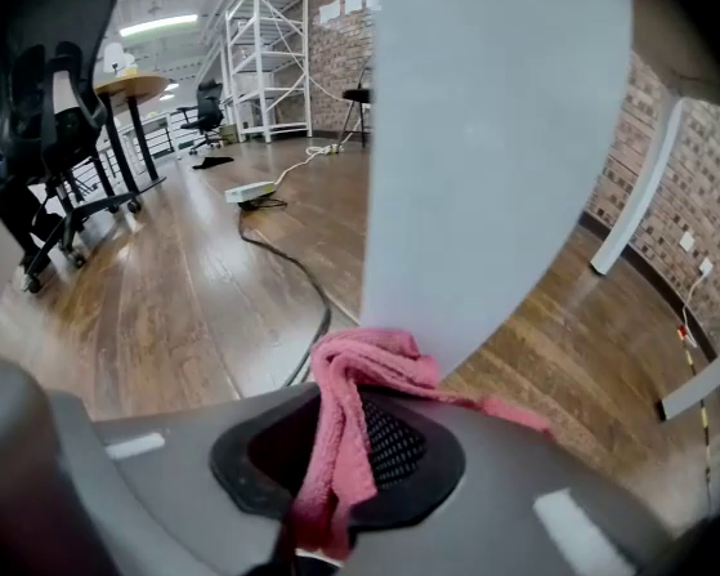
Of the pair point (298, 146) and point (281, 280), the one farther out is point (298, 146).
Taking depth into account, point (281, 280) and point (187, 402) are 215 mm apart.
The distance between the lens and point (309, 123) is 1892 mm.
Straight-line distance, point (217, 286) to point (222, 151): 2349 mm.
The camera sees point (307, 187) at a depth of 616 mm.
